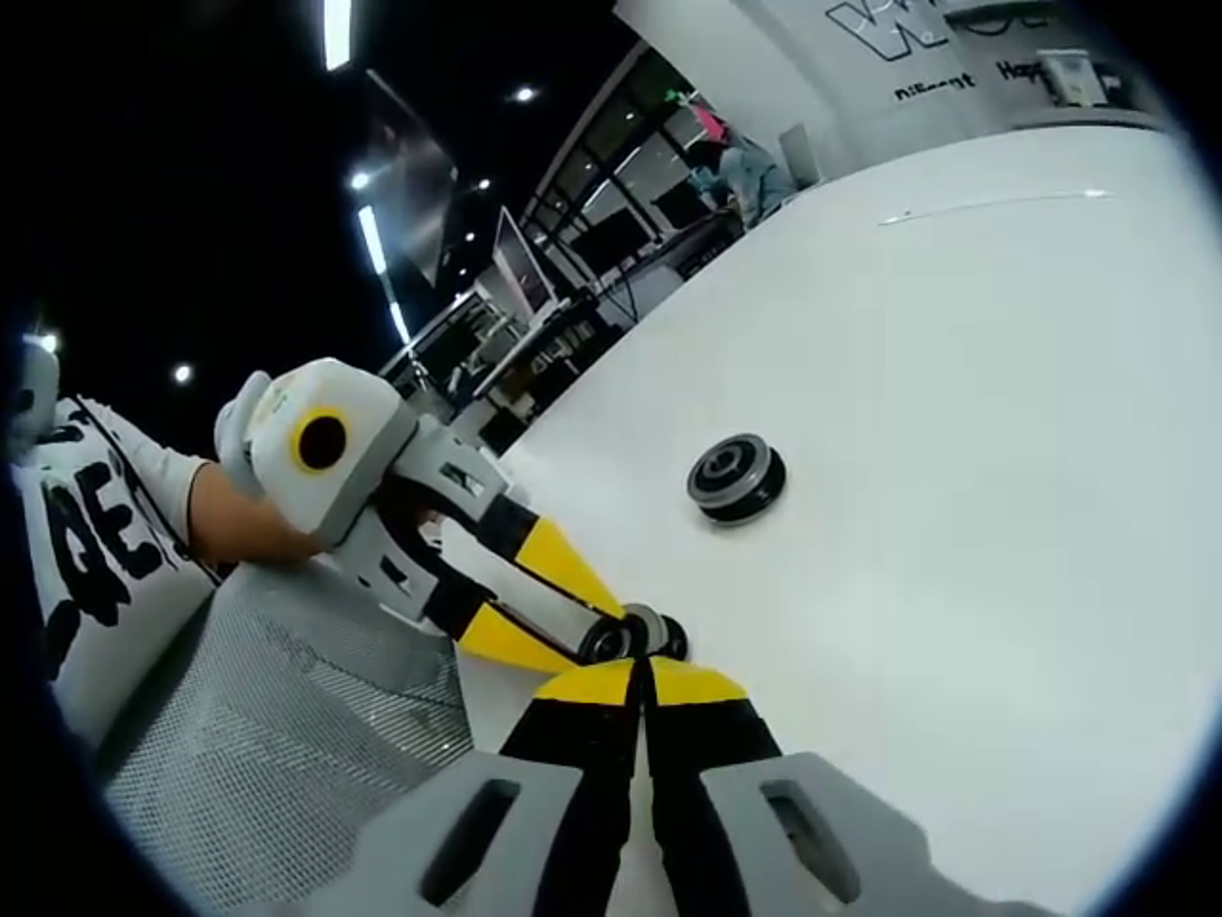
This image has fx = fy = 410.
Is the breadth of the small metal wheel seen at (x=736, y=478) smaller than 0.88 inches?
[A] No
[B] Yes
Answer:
[A]
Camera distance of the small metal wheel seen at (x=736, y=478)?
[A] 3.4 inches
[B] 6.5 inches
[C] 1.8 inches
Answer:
[B]
